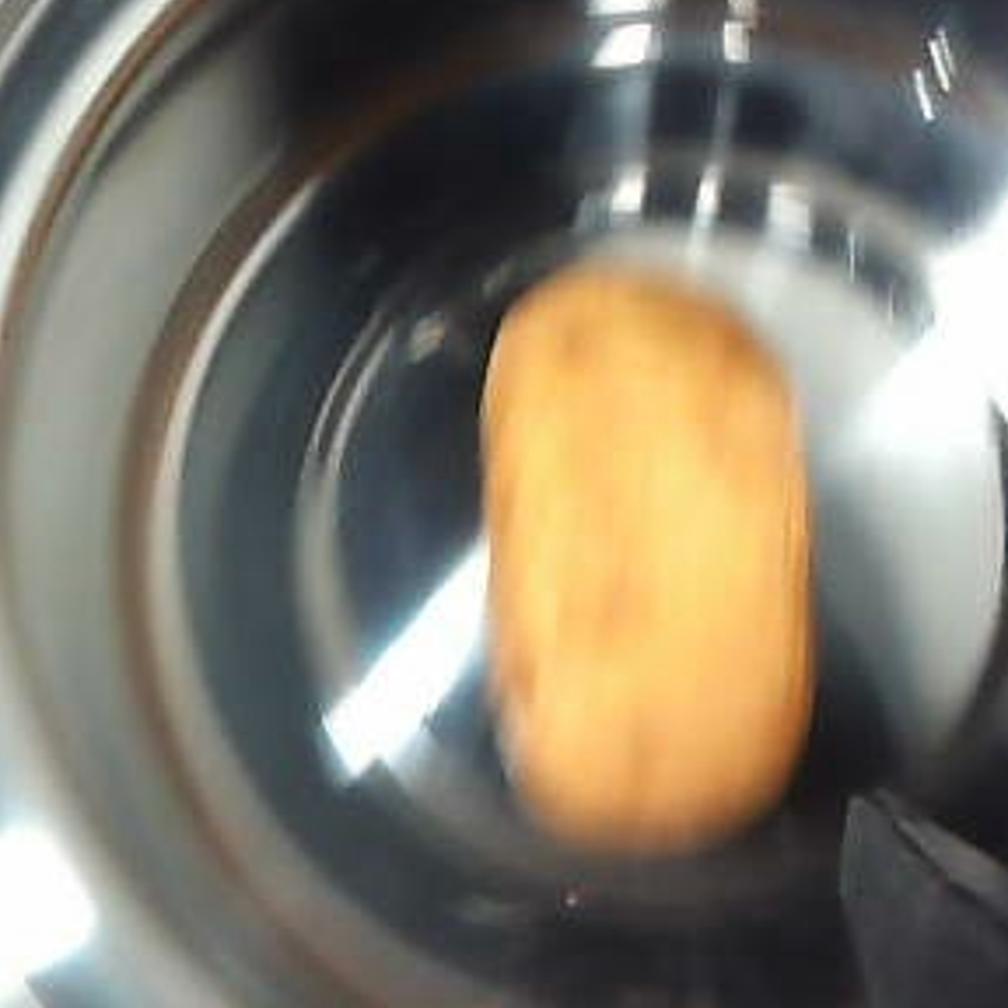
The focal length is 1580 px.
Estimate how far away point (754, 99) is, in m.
0.278
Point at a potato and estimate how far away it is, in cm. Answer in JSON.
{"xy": [652, 551], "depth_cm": 24.2}
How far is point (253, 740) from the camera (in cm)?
28.8
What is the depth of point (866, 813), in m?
0.123
